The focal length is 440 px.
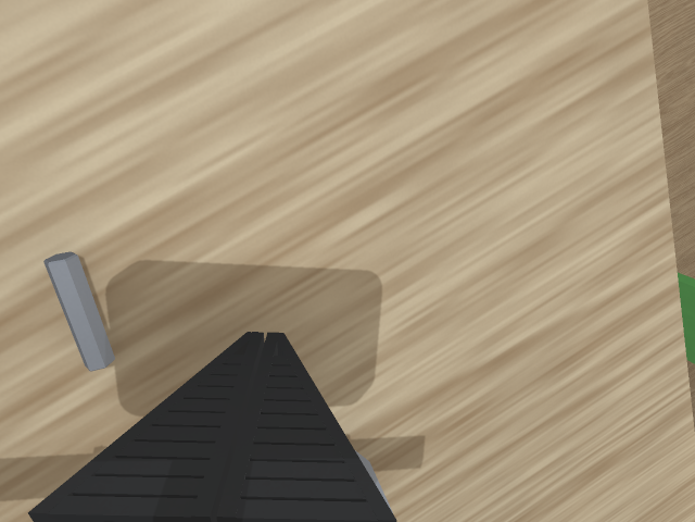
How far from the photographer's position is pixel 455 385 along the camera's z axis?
168 mm

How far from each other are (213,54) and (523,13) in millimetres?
88

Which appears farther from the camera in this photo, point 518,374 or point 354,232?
point 518,374

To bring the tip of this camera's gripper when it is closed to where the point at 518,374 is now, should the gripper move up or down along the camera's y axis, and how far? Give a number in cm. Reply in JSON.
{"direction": "down", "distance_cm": 1.9}

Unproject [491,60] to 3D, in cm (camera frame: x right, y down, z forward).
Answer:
(4.2, -5.8, 12.7)

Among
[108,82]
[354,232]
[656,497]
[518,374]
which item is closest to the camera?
[108,82]

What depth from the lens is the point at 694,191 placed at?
147.3 cm

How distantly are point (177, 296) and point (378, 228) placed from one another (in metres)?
0.06

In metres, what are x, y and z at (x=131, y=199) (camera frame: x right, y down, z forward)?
(-0.055, -0.016, 0.111)

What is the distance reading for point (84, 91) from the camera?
0.10m

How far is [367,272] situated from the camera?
139 millimetres

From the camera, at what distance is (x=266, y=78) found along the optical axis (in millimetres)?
111

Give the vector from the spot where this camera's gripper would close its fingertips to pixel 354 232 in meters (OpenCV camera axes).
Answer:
(0.025, -0.035, 0.007)

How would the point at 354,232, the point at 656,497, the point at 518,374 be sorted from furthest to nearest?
the point at 656,497, the point at 518,374, the point at 354,232

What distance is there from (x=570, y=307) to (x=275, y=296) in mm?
117

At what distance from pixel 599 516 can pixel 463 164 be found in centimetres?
21.8

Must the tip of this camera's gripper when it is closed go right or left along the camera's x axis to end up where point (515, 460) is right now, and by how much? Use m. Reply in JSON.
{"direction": "right", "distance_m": 0.098}

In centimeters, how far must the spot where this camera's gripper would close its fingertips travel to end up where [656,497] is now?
25.4

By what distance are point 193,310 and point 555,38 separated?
134mm

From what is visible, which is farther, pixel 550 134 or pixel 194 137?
pixel 550 134

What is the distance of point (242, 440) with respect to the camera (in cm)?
8.9

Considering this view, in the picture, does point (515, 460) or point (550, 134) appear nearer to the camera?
point (550, 134)

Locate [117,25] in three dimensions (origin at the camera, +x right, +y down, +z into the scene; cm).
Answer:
(-5.2, -5.3, 9.8)

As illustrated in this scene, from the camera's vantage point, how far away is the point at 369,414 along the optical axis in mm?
160

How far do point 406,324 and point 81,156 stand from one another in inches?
4.22

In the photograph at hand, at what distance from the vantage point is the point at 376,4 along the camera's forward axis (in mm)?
113

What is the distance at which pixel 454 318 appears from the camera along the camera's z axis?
157 mm
